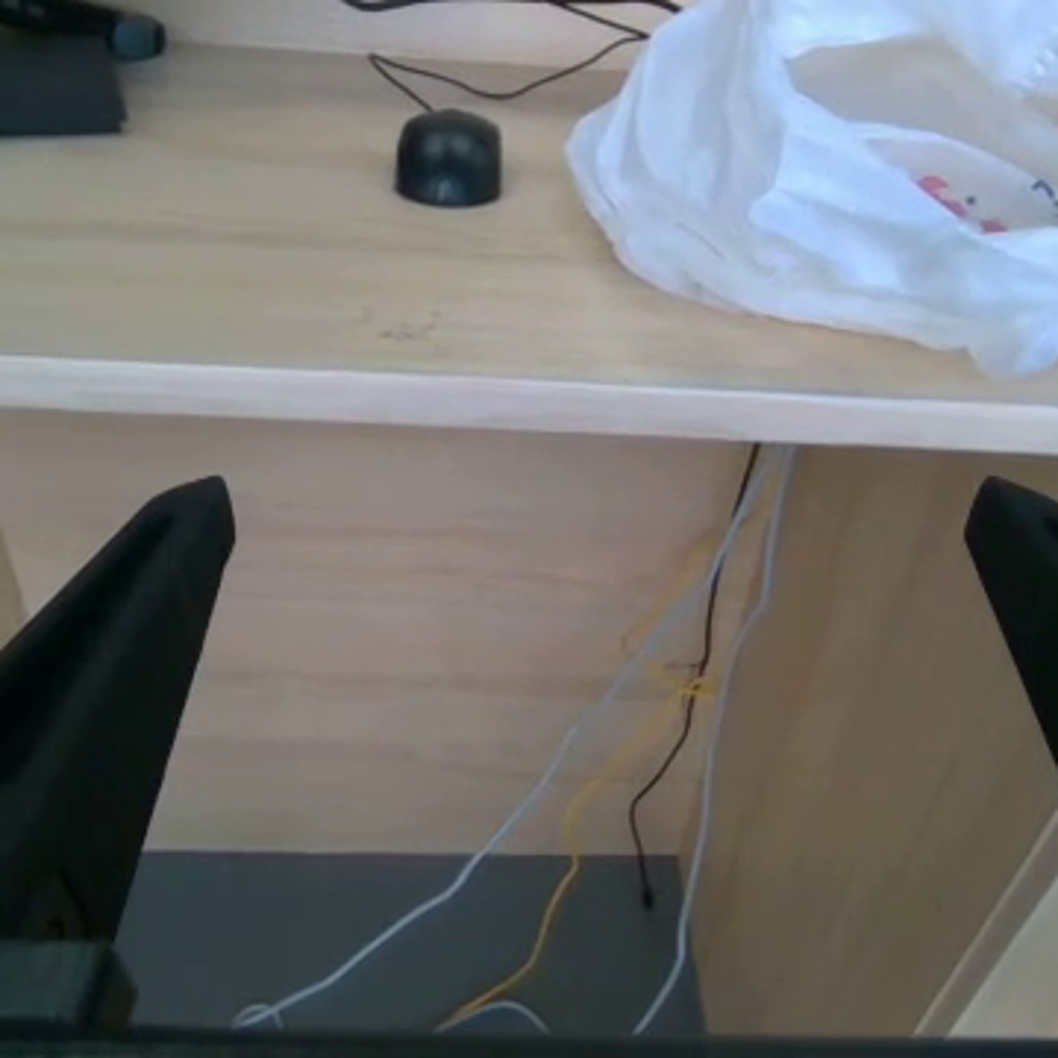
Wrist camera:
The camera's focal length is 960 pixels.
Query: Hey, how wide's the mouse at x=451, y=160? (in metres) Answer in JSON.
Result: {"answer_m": 0.047}
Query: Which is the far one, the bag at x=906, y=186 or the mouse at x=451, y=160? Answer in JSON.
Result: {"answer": "mouse"}
